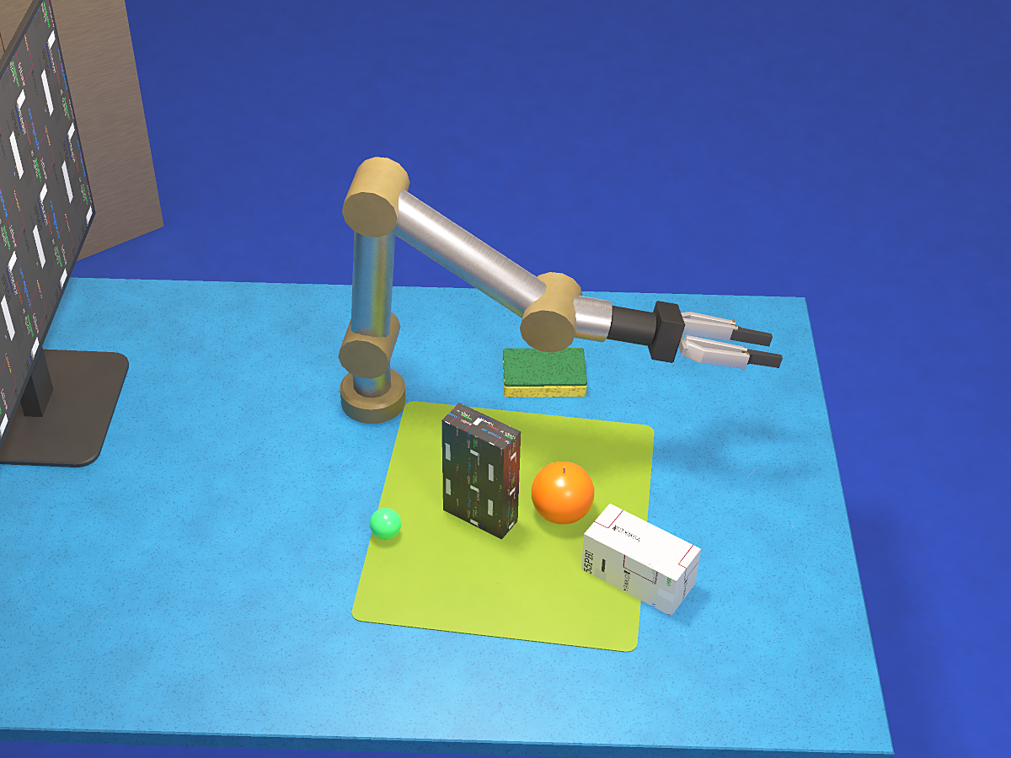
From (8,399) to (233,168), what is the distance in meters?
1.792

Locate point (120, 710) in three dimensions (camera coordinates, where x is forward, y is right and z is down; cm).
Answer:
(169.9, -43.8, 37.7)

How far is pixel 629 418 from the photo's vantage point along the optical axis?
205.8cm

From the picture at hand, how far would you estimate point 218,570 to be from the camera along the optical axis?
184.9cm

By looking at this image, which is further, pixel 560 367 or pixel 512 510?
pixel 560 367

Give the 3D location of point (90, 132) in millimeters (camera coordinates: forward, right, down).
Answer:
(3133, -870, -516)

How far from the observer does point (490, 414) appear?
2055 millimetres

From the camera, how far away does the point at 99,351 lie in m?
2.123

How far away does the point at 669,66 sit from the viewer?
393.8 centimetres

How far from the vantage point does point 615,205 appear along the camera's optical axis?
11.444 feet

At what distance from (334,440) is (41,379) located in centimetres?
40.2

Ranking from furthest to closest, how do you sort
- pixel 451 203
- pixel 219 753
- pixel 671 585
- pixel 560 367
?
pixel 451 203 > pixel 219 753 > pixel 560 367 > pixel 671 585

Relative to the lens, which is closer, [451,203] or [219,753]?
[219,753]

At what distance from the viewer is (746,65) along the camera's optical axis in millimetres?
3951

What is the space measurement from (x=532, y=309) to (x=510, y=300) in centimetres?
3.3

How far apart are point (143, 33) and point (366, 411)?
7.732 ft

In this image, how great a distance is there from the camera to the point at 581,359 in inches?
82.80

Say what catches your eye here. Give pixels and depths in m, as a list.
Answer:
- sponge [544,373]: 2.080 m
